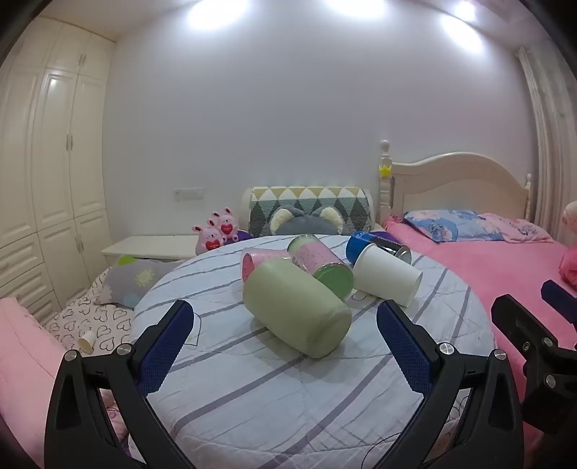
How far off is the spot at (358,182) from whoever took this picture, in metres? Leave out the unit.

1.288

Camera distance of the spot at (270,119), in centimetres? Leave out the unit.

121.5

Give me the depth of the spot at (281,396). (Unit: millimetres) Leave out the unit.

150

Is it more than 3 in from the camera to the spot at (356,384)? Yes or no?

Yes

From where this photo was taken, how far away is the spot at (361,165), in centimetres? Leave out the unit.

125.4

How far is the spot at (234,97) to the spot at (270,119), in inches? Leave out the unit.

11.3

